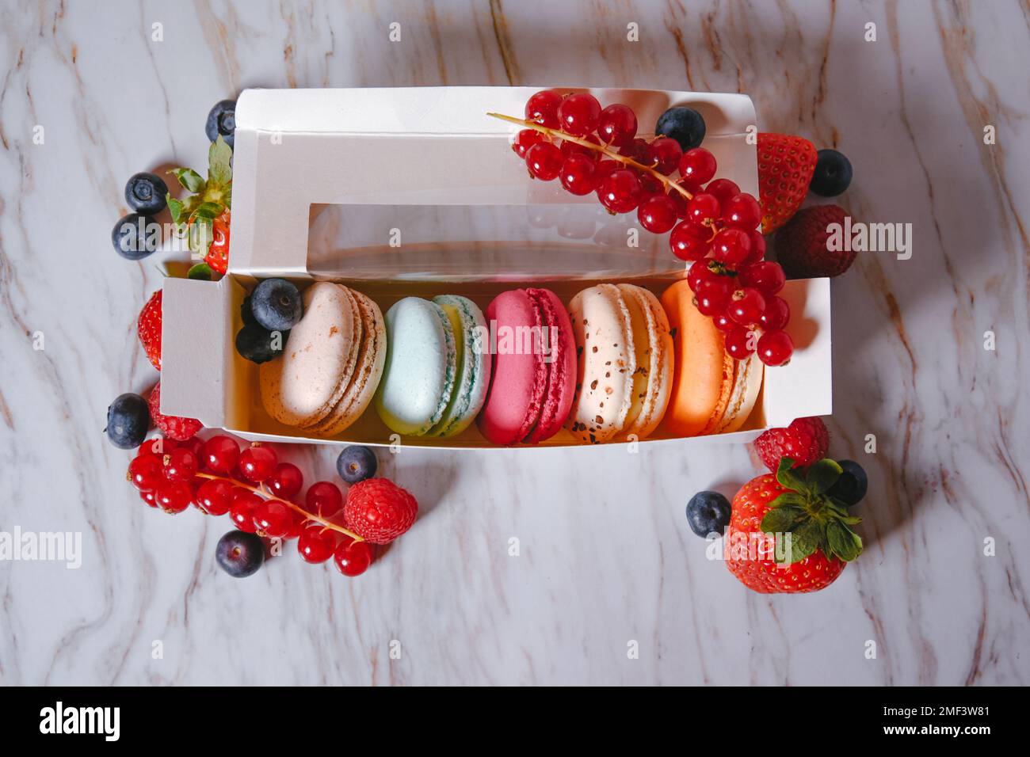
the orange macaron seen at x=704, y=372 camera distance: 30.0 centimetres
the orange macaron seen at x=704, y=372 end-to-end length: 4.6 centimetres
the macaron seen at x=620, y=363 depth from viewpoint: 29.7 centimetres
